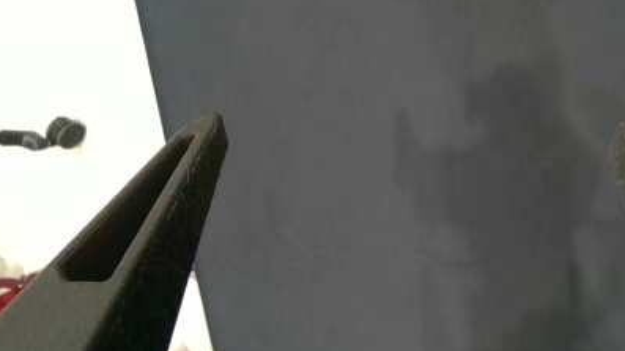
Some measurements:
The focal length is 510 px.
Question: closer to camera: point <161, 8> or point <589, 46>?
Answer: Point <589, 46>.

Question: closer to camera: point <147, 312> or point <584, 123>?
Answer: Point <147, 312>.

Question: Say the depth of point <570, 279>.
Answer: 31.8 cm.

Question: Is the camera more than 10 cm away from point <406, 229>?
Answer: Yes.

